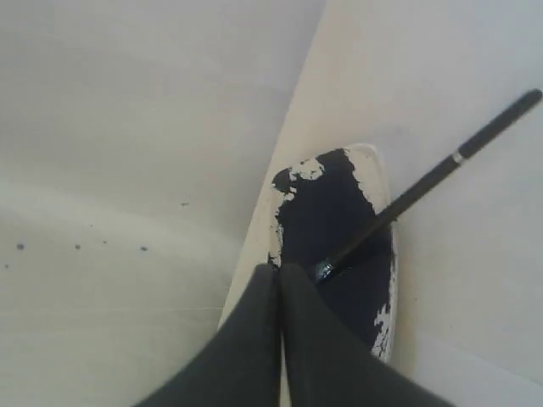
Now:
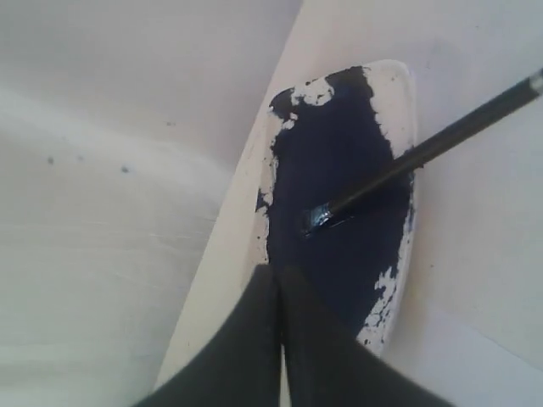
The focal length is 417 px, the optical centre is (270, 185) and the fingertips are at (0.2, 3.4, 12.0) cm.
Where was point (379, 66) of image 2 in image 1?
[355, 148]
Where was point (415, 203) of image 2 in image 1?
[395, 249]
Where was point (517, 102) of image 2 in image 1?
[449, 169]
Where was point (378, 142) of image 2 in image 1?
[363, 205]
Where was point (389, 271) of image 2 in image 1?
[384, 308]
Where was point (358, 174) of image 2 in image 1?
[350, 231]
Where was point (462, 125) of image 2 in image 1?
[421, 183]
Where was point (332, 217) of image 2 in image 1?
[333, 269]
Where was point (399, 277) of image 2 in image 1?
[391, 311]
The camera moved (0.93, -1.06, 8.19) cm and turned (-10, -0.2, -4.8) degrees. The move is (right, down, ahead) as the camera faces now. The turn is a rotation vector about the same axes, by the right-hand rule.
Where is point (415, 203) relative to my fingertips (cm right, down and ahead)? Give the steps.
In image 1: (395, 249)
Lens distortion: small
With the camera's turn undone = (395, 249) rotated by (10, 0.2, 4.8) degrees = (392, 186)
Shift in x = 392 - 415 = -23 px
Pixels from centre = 392 - 270 = 122 px
Depth = (focal length * move right - pixels from centre * move ahead) / shift = (417 * 0.93 - 122 * 8.19) / (-23) = (387.81 - 999.18) / (-23) = -611.37 / (-23) = 26.6 cm
Right of the camera = (x - centre x) * depth / focal length = (415 - 270) * 26.6 / 417 = 9.2 cm
Down from the camera = (y - centre y) * depth / focal length = (203 - 185) * 26.6 / 417 = 1.1 cm
Offset = (right, down, depth) - fingertips = (9.2, 1.1, 26.6) - (0.2, 3.4, 12.0) = (9.0, -2.3, 14.6) cm
If I closed now, would that point be between the fingertips? no
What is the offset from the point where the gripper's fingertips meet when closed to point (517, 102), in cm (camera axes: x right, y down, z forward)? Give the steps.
In image 1: (449, 169)
Lens distortion: small
With the camera's turn undone = (449, 169) rotated by (10, 0.2, 4.8) degrees = (458, 110)
Shift in x = 458 - 517 = -59 px
Pixels from centre = 458 - 270 = 188 px
Depth = (focal length * move right - pixels from centre * move ahead) / shift = (417 * 0.93 - 188 * 8.19) / (-59) = (387.81 - 1539.72) / (-59) = -1151.91 / (-59) = 19.5 cm
Right of the camera ≈ 11.4 cm
Down from the camera ≈ -3.8 cm
Offset = (right, down, depth) - fingertips = (11.4, -3.8, 19.5) - (0.2, 3.4, 12.0) = (11.2, -7.2, 7.5) cm
If I closed now, would that point be between the fingertips? no
